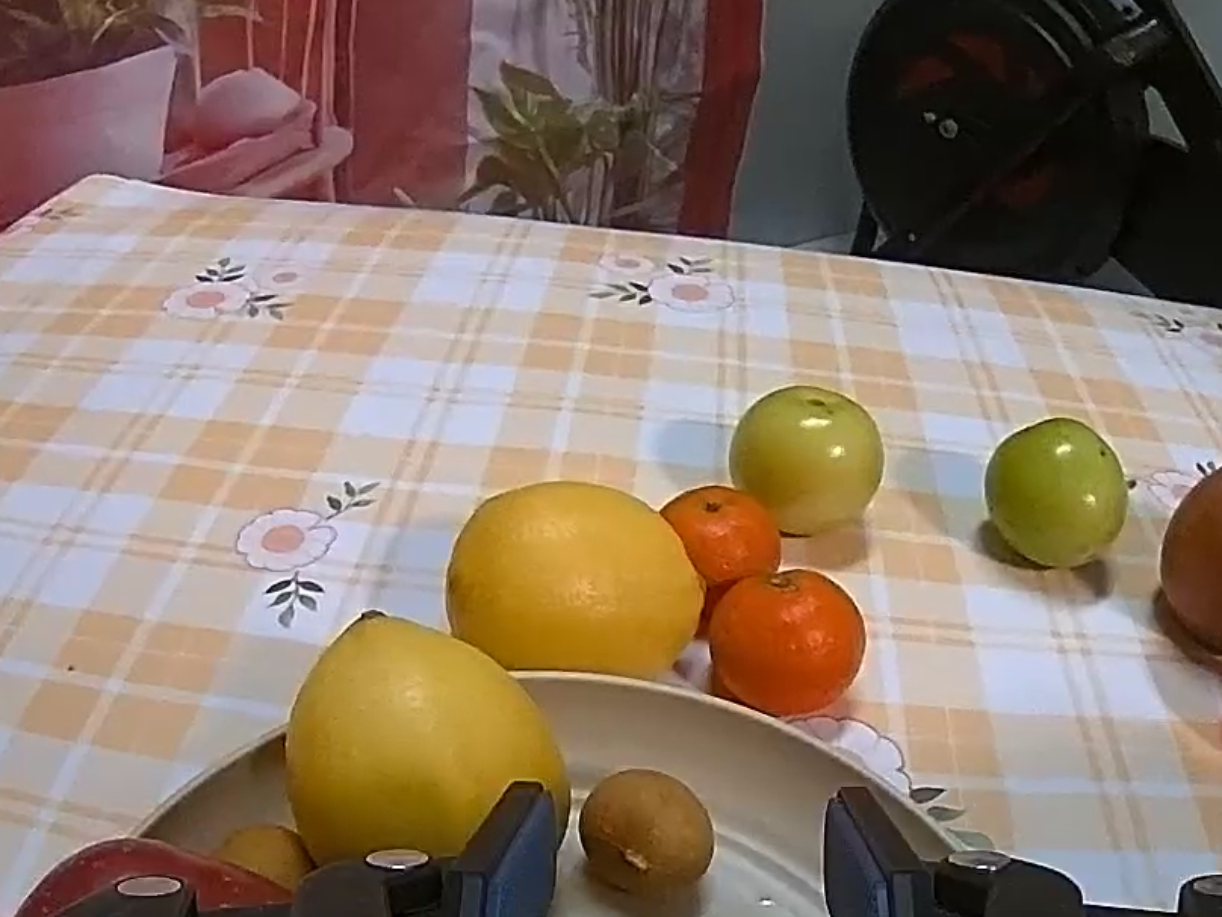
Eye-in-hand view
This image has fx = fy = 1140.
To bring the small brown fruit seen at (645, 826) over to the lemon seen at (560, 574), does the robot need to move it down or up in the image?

up

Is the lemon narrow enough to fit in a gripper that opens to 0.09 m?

yes

